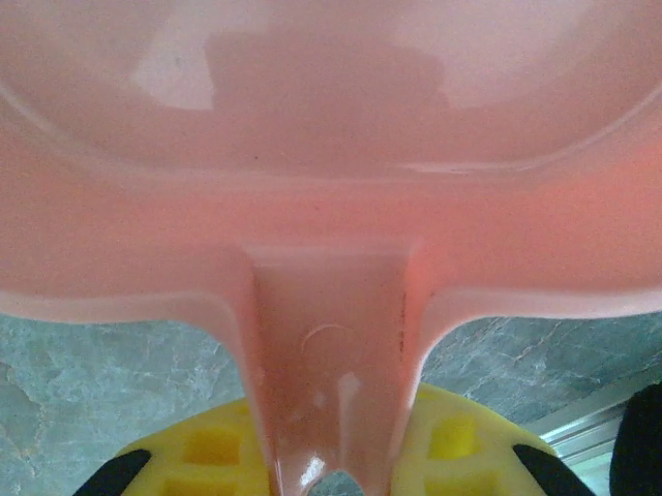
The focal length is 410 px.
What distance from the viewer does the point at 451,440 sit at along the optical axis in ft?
0.228

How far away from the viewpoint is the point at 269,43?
0.215 ft

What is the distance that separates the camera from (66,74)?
6.8cm

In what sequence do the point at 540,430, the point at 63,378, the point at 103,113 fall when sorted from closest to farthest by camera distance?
the point at 103,113 < the point at 63,378 < the point at 540,430

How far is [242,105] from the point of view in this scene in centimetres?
7.0

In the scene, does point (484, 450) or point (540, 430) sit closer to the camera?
point (484, 450)

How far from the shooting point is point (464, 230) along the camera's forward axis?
6.1cm

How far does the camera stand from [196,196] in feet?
0.229

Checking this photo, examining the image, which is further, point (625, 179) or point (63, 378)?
point (63, 378)

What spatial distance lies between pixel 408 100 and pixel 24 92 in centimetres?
6.5

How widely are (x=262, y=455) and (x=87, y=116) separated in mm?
64

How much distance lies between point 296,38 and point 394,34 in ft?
0.052

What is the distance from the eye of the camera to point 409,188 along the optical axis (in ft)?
0.231

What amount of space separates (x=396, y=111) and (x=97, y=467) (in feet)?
0.689

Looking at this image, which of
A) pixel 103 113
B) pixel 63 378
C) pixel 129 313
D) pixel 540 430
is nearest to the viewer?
pixel 129 313

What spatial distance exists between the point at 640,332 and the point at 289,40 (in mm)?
168

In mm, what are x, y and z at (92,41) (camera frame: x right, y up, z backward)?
(-38, 34, -66)

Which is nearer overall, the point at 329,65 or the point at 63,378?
the point at 329,65

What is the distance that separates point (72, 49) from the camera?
0.217ft

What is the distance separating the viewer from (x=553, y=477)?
0.054 meters

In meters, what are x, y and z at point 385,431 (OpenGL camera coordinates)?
(0.010, -0.030, -0.068)

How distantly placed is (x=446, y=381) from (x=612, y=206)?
0.120m

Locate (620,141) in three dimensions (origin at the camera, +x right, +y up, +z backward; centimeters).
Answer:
(4.9, 1.8, -6.7)
